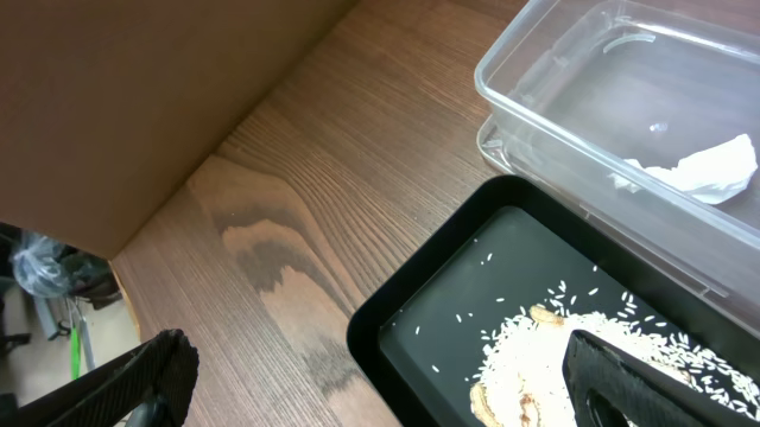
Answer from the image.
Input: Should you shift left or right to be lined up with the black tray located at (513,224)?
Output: Right
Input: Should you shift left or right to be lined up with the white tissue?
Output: Right
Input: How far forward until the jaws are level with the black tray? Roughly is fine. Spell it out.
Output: Twenty-one centimetres
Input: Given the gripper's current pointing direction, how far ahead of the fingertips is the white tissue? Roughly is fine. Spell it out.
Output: Sixteen centimetres
